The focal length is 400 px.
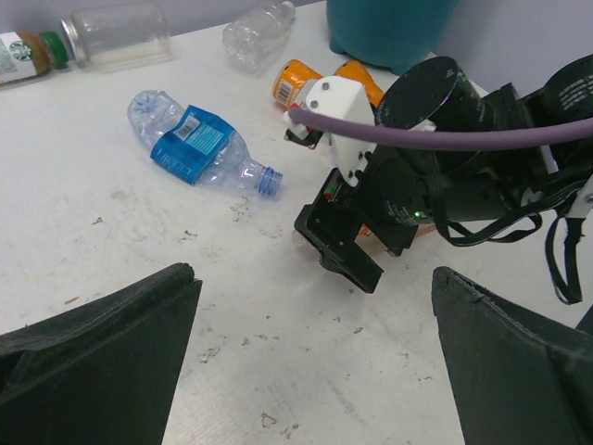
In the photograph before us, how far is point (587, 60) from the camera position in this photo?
21.9 cm

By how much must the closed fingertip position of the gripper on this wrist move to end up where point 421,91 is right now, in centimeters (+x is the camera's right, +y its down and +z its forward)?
(6.2, -9.0, 6.5)

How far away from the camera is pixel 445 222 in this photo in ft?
0.86

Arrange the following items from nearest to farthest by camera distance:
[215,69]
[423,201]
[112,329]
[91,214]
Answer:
1. [112,329]
2. [423,201]
3. [91,214]
4. [215,69]

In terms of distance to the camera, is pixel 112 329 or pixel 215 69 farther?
pixel 215 69

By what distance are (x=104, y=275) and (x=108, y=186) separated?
11.5 cm

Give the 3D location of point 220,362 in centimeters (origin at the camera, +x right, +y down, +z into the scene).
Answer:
(-6.9, 12.9, 37.1)

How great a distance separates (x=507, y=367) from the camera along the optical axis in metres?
0.08

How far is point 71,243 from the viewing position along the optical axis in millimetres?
424

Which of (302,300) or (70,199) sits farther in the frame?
(70,199)

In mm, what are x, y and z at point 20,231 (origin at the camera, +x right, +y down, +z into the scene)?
(-279, 9, 425)

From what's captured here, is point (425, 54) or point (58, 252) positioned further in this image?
point (425, 54)

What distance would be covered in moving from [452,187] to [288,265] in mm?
228

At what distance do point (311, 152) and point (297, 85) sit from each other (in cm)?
9.1

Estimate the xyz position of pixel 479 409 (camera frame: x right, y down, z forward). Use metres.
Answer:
(0.047, 0.048, 0.098)

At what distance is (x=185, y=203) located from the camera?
1.544 ft

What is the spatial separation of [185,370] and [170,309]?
267mm

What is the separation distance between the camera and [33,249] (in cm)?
41.5

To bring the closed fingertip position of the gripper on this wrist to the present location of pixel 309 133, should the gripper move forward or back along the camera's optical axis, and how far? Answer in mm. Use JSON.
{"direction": "forward", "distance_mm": 135}

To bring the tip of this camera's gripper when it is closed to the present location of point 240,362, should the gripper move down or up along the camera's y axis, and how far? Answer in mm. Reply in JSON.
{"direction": "down", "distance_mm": 111}

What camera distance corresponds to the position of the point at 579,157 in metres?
0.21

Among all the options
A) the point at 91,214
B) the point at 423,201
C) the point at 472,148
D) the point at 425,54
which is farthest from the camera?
the point at 425,54

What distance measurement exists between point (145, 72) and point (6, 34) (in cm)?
16.0

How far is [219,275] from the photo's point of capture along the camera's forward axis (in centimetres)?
42.3

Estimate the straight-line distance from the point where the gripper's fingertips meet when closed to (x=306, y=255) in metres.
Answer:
0.30

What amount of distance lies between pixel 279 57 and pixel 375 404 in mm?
545

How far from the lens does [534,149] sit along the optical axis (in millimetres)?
222
